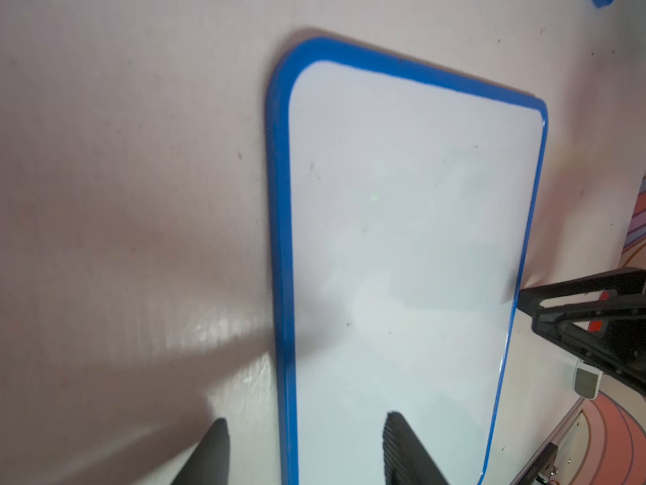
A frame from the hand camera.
I want to know the distance between the gripper fingertips and the whiteboard at [407, 149]. [mm] Answer in JSON.

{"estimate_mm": 110}

